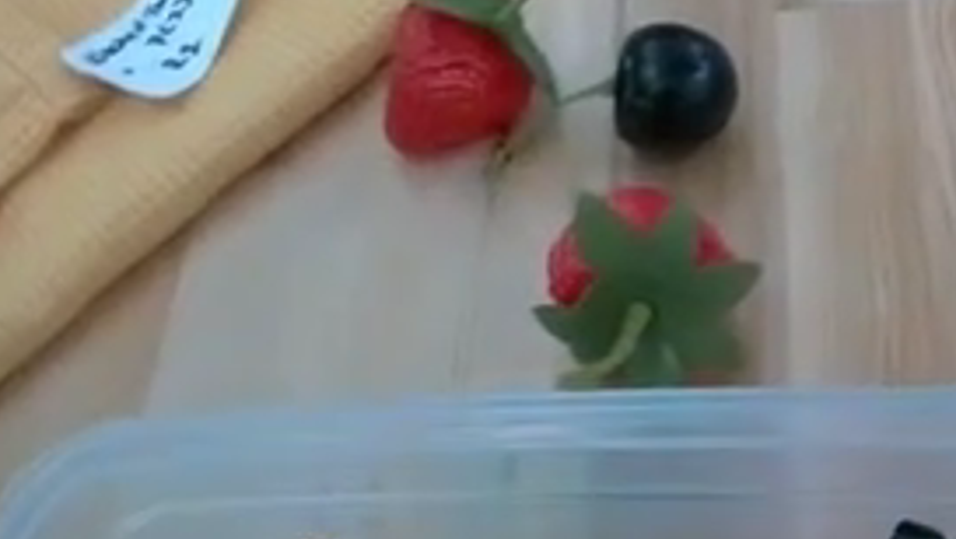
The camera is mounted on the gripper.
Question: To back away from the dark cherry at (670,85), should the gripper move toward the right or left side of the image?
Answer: left

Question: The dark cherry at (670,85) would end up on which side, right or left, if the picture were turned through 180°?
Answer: left

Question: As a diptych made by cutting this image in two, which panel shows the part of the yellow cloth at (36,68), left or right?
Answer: left

